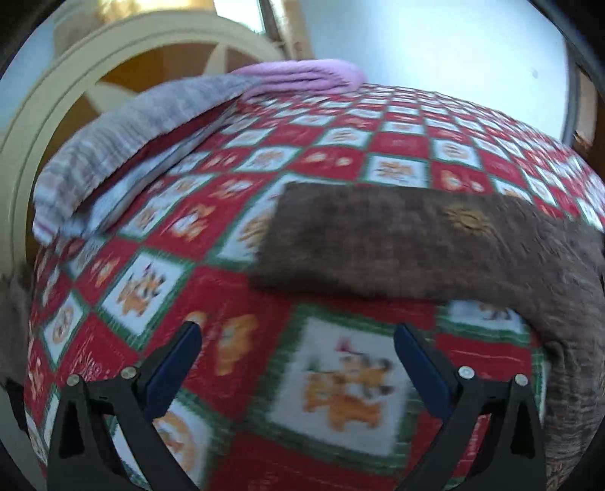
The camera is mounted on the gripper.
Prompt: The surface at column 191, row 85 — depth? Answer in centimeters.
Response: 35.2cm

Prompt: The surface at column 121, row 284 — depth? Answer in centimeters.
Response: 17.8cm

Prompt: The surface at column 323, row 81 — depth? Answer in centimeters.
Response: 63.4cm

